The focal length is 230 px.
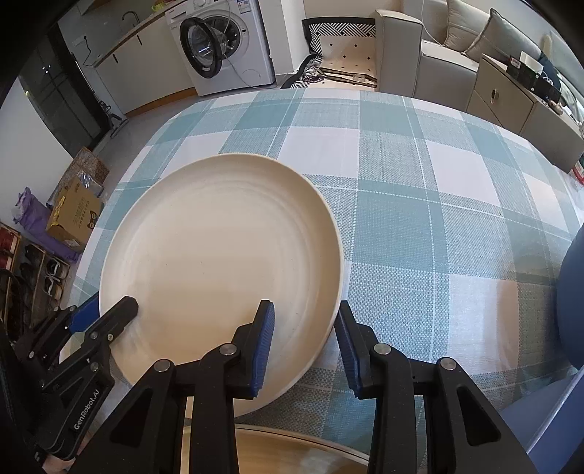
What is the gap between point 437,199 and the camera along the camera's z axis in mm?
161

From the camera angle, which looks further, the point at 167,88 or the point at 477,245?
the point at 167,88

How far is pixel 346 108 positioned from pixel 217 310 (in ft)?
0.835

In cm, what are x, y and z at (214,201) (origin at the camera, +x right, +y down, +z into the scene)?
(-7.4, -4.3, 17.5)

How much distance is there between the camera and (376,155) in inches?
7.38

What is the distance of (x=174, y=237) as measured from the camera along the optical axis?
169 mm

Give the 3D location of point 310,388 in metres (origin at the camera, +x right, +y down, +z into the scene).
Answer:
(0.005, 0.083, 0.118)

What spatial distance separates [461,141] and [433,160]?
72 millimetres

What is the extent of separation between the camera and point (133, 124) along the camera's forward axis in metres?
1.417

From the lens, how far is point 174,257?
163mm

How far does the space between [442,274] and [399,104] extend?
0.749 feet

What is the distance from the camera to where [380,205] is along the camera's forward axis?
6.49 inches

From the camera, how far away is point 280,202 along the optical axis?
16.4cm

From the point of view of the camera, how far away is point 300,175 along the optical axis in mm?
154

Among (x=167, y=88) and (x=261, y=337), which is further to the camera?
(x=167, y=88)

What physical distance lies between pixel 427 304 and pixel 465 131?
23.5 centimetres

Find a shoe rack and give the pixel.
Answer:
[33, 269]

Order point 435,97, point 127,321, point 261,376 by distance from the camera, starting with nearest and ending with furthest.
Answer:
1. point 261,376
2. point 127,321
3. point 435,97
